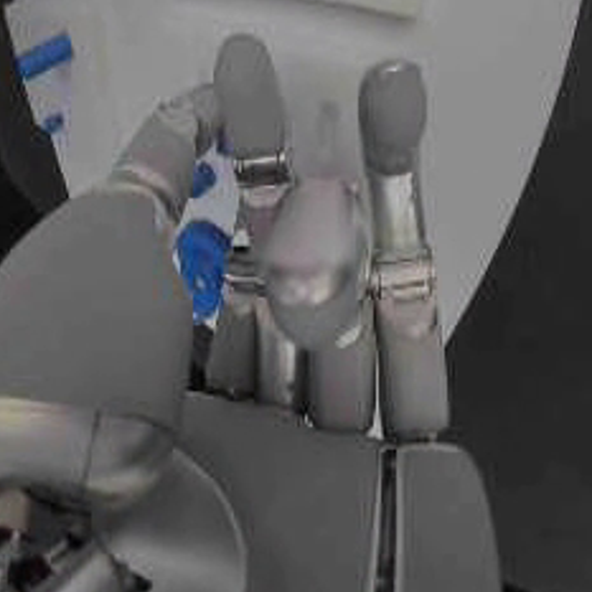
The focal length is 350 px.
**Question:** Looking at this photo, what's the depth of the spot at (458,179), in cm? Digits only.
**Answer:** 11.6

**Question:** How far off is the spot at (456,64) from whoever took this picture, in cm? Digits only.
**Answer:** 9.3

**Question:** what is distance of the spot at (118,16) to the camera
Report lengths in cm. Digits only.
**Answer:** 13.7

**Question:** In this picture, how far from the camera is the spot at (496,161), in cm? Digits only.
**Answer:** 10.4

